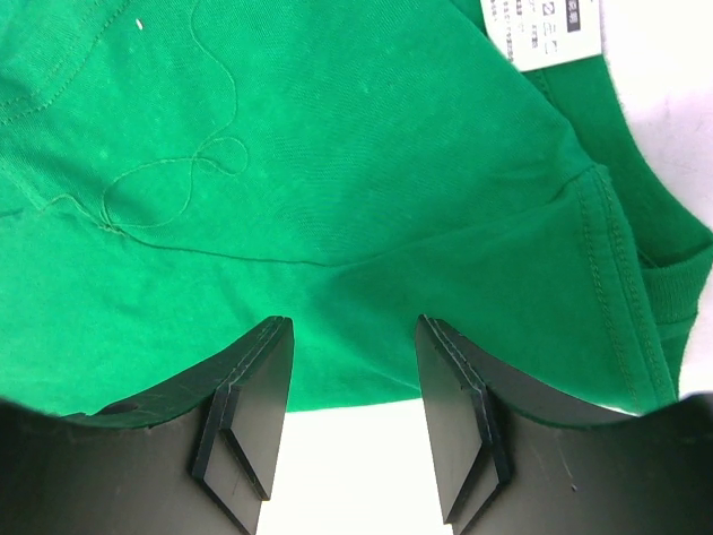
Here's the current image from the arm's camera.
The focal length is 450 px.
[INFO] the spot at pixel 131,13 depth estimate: 0.156 m
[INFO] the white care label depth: 0.126 m
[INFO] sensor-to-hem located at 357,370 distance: 0.182 m
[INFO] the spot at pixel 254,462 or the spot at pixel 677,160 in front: The spot at pixel 254,462
